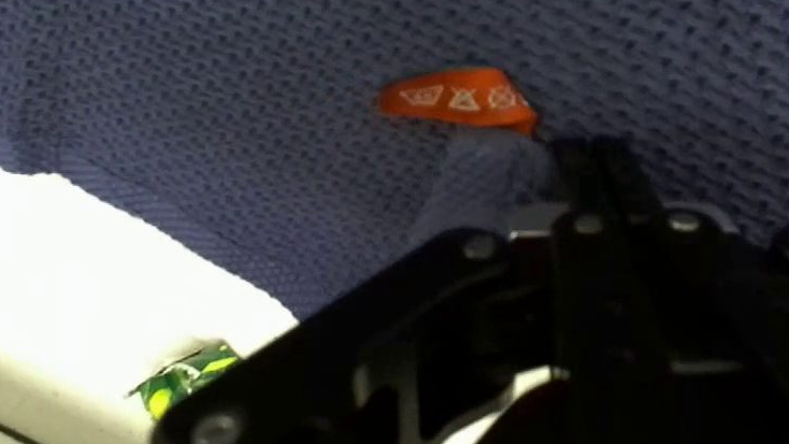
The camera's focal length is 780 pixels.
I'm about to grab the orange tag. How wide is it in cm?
1.2
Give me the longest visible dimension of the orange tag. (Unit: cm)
3.3
